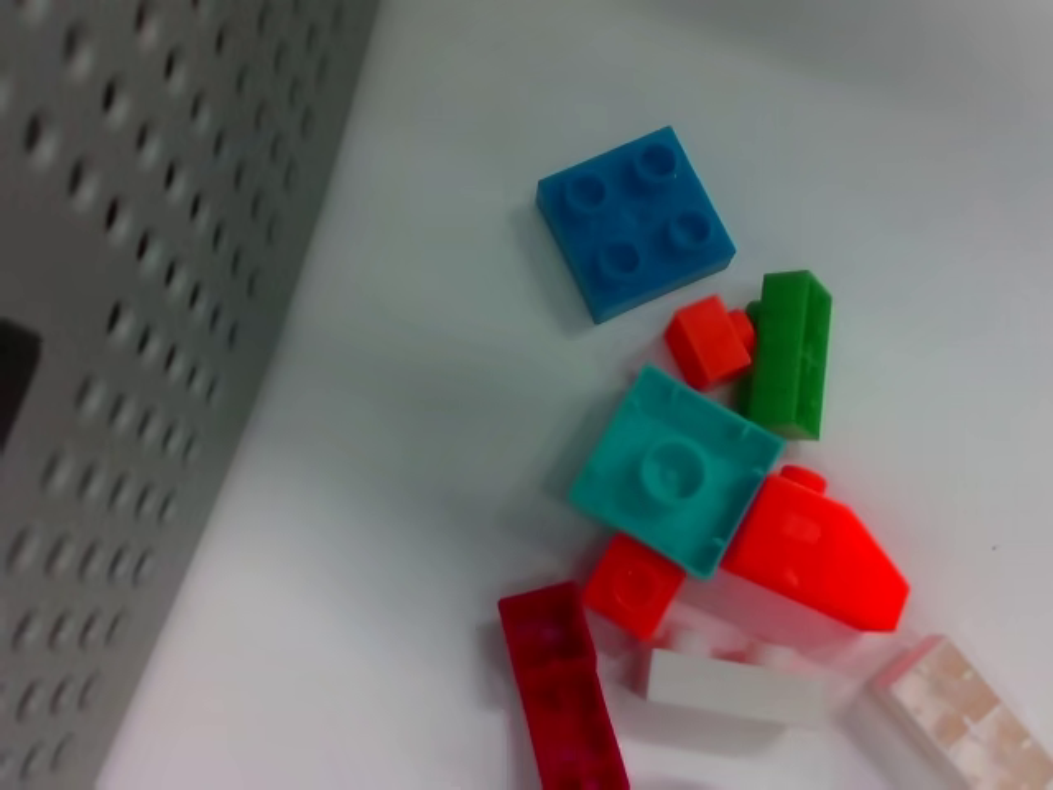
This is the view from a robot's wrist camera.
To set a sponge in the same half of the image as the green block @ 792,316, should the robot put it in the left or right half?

right

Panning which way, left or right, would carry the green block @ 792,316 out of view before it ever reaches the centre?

left

